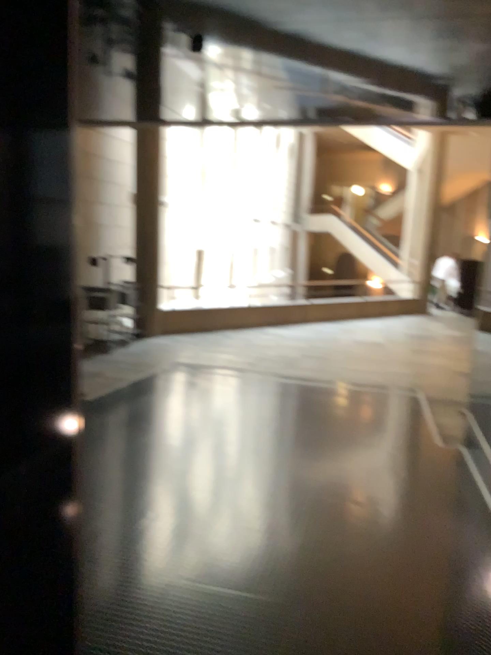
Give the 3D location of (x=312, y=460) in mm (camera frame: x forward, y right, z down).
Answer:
(4352, 514, 1060)

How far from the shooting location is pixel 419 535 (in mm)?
3273

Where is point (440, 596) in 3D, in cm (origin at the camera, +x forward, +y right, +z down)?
(265, 92, 129)

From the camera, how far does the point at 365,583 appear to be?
2.71 meters

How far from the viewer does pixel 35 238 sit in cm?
102

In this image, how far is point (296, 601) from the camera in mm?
2521

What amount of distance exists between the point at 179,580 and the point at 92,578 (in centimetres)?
40

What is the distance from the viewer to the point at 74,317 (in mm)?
1118

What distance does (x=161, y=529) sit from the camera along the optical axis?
10.2 ft

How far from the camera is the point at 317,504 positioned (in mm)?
3615

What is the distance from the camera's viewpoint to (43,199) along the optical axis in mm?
1027

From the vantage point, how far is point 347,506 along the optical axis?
11.8ft

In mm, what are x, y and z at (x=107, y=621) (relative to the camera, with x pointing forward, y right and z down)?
(2281, -573, 1219)

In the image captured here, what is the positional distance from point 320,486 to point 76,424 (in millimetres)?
3013

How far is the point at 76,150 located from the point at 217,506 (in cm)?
283
